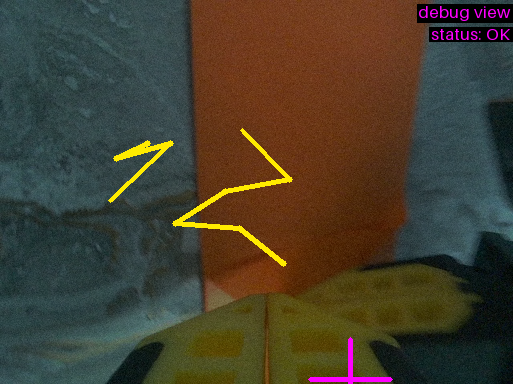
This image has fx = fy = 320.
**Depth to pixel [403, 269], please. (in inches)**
4.8 inches

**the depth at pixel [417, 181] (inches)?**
5.9 inches

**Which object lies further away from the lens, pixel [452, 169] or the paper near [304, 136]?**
Pixel [452, 169]

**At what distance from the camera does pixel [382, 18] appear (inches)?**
4.4 inches

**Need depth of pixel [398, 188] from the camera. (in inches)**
5.6 inches

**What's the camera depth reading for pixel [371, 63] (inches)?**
4.5 inches

